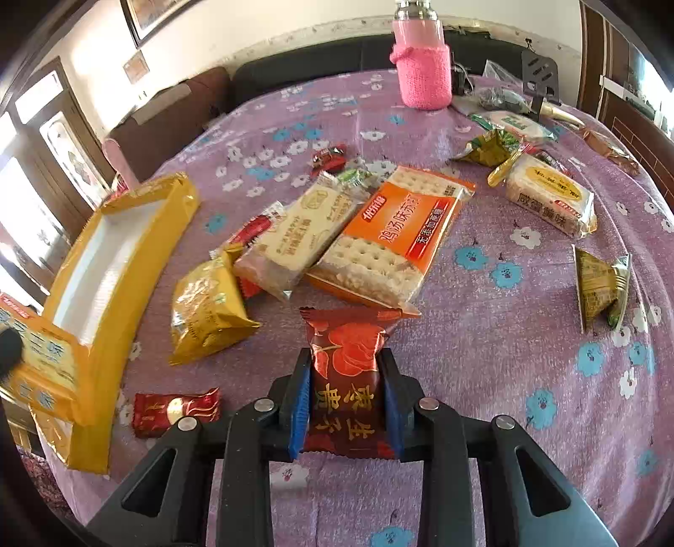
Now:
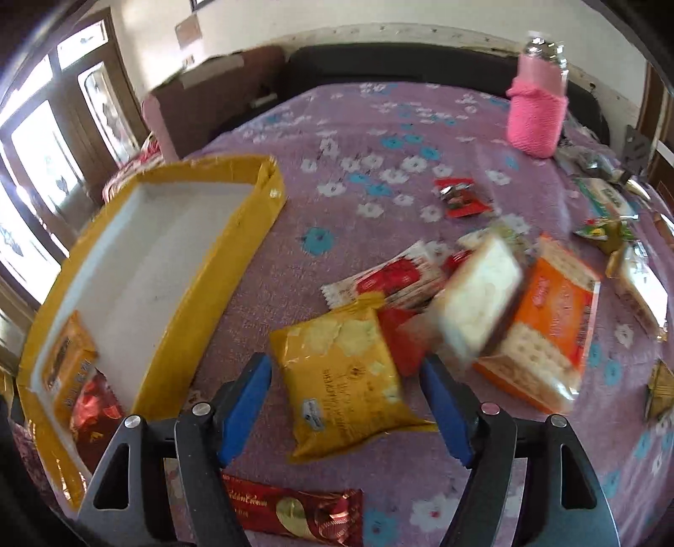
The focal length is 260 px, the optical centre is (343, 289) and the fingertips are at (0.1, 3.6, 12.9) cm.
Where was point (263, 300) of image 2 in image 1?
[178, 271]
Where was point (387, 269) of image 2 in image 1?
[248, 226]
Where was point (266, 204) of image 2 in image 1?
[181, 207]
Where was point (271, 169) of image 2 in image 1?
[182, 181]
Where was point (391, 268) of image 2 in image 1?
[251, 224]
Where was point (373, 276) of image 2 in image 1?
[239, 234]
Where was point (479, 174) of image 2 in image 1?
[354, 137]
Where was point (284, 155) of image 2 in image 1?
[204, 168]
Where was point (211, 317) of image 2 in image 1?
[144, 291]
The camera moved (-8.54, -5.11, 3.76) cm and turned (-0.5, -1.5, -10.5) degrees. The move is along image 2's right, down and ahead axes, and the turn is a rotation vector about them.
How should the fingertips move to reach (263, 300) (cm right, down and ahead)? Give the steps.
In image 1: (178, 271)
Lens distortion: too large to triangulate
Depth ~ 16.5 cm
Right of the camera ~ -5.3 cm
Down from the camera ~ 0.7 cm
Offset = (right, down, depth) - fingertips = (-5.3, 0.7, 16.5) - (0.1, 3.6, 12.9) = (-5.4, -2.9, 3.6) cm
Between the fingers? no
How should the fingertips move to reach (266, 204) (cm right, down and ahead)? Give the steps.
In image 1: (181, 207)
Lens distortion: too large to triangulate
Depth ~ 18.3 cm
Right of the camera ~ -5.9 cm
Down from the camera ~ -6.4 cm
Offset = (right, down, depth) - fingertips = (-5.9, -6.4, 18.3) - (0.1, 3.6, 12.9) = (-6.0, -10.0, 5.4) cm
Between the fingers? no
